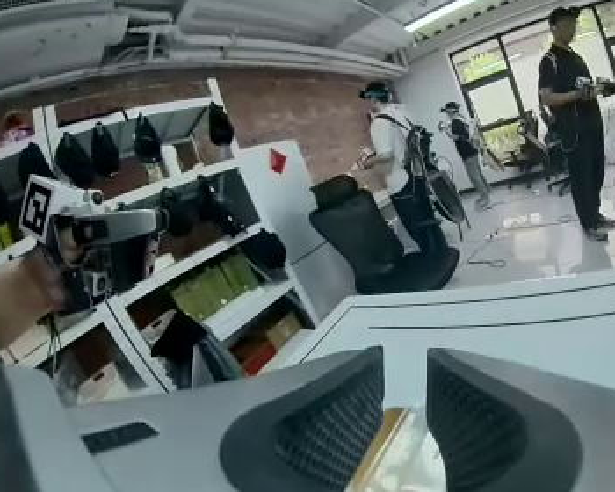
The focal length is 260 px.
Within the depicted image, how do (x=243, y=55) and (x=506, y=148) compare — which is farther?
(x=506, y=148)

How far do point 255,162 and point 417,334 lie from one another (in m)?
1.718

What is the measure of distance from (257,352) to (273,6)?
10.185ft

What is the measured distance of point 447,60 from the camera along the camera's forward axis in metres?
3.580

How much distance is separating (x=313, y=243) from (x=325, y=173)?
1.337m

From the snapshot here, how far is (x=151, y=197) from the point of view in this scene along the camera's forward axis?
4.909ft

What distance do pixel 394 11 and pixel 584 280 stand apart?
11.232 feet

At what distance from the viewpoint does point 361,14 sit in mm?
2503

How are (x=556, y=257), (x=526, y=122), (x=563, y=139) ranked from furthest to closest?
(x=526, y=122) > (x=556, y=257) > (x=563, y=139)

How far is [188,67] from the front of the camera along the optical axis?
225.9cm

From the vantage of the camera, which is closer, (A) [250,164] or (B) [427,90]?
(A) [250,164]

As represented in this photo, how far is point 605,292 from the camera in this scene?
0.833ft

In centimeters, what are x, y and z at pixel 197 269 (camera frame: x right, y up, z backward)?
(-73.6, -16.2, -185.6)

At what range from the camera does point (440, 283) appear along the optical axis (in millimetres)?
1339

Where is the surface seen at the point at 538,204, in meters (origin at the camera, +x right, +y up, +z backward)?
(2.746, 0.460, -2.393)

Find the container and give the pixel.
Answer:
(405, 468)

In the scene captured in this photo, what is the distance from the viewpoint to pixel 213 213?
158.9cm

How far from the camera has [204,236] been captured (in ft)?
7.240
